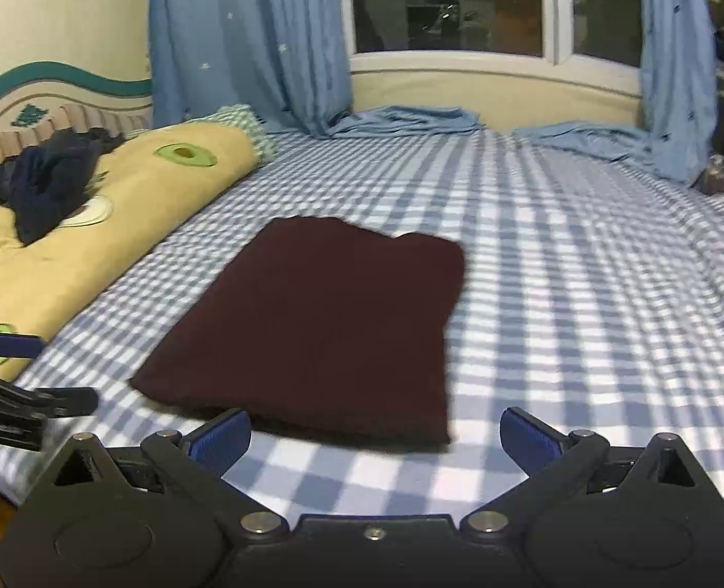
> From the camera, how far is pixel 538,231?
roughly 58.2 centimeters
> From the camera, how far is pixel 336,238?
roughly 51.9 centimeters
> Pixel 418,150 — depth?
roughly 108.2 centimeters
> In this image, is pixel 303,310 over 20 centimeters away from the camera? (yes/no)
yes
